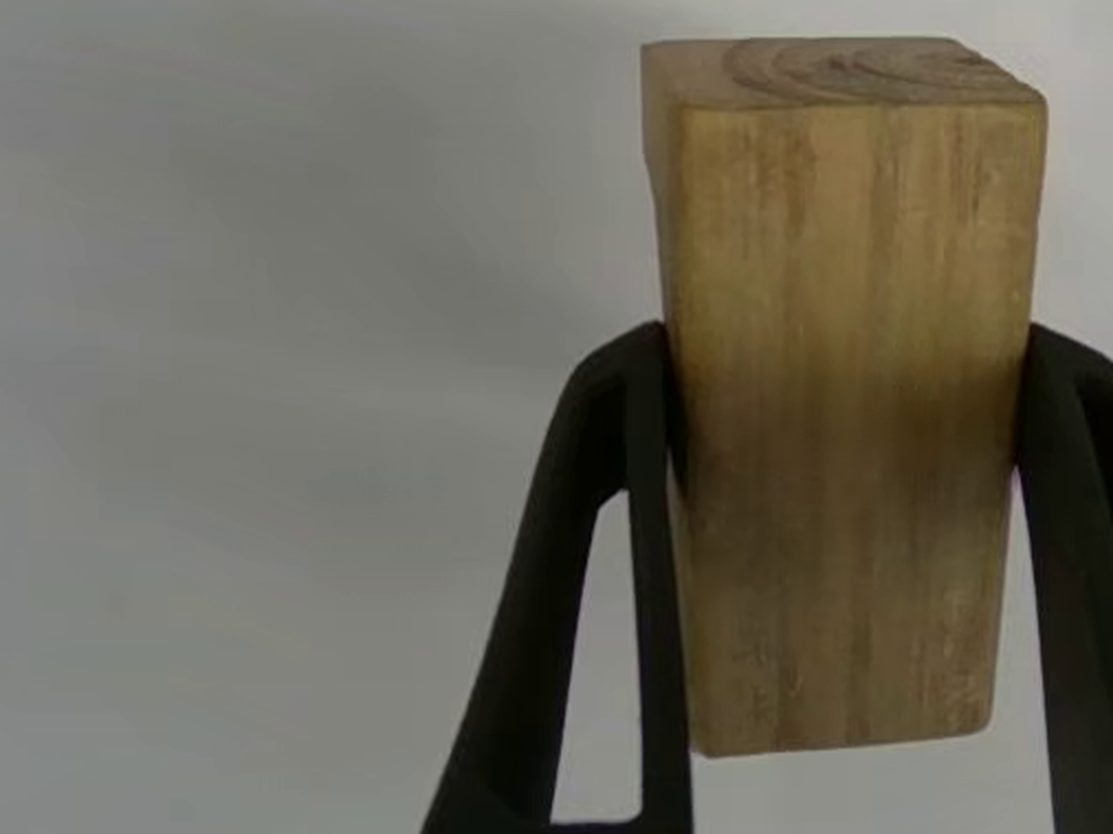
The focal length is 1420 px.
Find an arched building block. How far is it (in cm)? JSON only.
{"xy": [843, 196], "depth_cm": 10.5}
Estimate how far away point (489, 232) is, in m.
0.193
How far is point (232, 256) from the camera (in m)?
0.187
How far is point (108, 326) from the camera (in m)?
0.187
